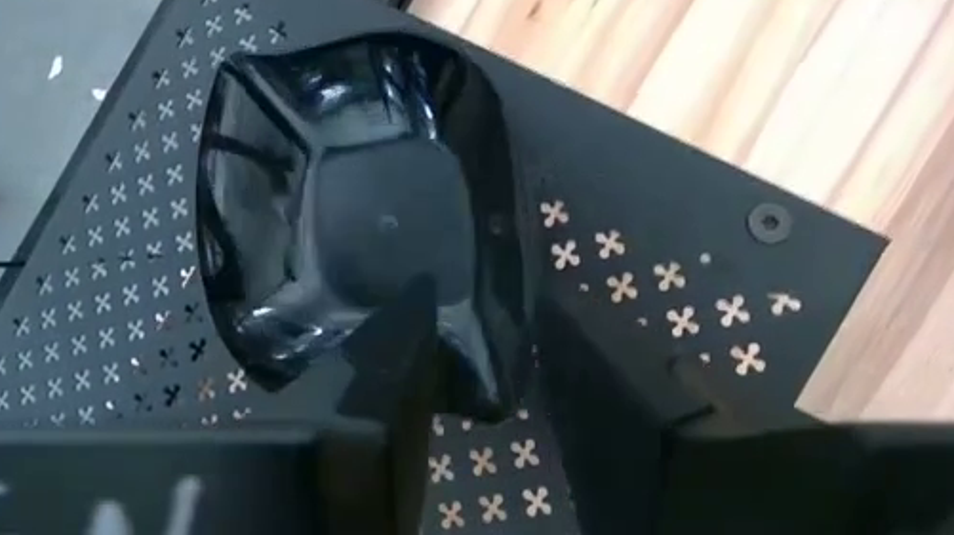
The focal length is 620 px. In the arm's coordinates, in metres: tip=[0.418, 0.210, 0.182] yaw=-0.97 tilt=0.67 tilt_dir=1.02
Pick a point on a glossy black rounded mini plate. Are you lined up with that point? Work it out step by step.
Glossy black rounded mini plate: at (355, 212)
Where the gripper would land, going straight down: (507, 311)
Error right in the picture ≈ -0.040 m
Error up in the picture ≈ 0.026 m
Picture right, in the arm's axes = (cos(yaw), sin(yaw)) = (cos(-0.97), sin(-0.97)) = (0.565, -0.825)
Picture up, in the arm's axes = (-sin(yaw), cos(yaw)) = (0.825, 0.565)
Move = error right * picture right + error up * picture up = -0.040 * (0.565, -0.825) + 0.026 * (0.825, 0.565) = (-0.001, 0.048) m
New position = tip + move = (0.418, 0.210) + (-0.001, 0.048) = (0.417, 0.258) m
Distance to move = sqrt((-0.001)^2 + 0.048^2) = 0.048 m
Lined up (within 0.02 m)? 0.048 >= 0.02, so no
